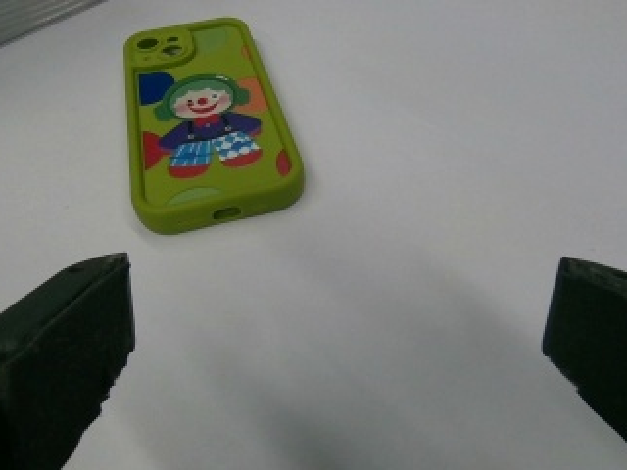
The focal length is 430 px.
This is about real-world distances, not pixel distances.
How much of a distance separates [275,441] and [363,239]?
0.08 m

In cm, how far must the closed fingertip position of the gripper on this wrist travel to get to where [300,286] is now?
5.5

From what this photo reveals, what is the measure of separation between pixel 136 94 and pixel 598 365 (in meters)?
0.23

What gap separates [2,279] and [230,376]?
4.20 inches

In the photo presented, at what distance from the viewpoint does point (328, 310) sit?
0.523ft

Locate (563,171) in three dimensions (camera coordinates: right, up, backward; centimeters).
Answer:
(11.4, 2.9, -19.8)

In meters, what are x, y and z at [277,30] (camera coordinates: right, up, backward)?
(-0.024, 0.134, -0.277)

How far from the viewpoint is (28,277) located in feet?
0.56

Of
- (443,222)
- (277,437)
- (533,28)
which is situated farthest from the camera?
(533,28)

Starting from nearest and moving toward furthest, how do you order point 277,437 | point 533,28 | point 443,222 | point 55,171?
point 277,437 → point 443,222 → point 55,171 → point 533,28

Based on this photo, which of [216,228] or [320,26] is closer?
[216,228]

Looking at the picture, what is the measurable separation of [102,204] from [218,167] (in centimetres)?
5.7

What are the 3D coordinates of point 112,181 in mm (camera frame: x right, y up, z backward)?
(-97, 26, -200)

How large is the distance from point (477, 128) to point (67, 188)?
0.20m

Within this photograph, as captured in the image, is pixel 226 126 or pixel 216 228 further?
pixel 226 126

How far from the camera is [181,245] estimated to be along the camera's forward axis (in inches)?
6.99

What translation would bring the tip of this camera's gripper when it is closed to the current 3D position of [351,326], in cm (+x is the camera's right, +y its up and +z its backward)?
(1.0, -2.7, -4.3)

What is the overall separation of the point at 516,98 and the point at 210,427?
8.53 inches

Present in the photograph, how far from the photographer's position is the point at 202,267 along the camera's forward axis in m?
0.17

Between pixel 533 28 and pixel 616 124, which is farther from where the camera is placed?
pixel 533 28

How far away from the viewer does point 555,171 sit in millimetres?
199

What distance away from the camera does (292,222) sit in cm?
18.4

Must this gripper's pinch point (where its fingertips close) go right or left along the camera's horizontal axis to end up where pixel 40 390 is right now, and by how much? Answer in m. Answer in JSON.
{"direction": "left", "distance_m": 0.043}

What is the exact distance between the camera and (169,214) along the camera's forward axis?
173 millimetres

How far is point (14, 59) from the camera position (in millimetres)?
265

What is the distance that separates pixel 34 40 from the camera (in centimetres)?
27.8

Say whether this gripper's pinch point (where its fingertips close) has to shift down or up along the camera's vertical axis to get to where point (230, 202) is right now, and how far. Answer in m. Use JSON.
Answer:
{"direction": "up", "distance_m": 0.020}
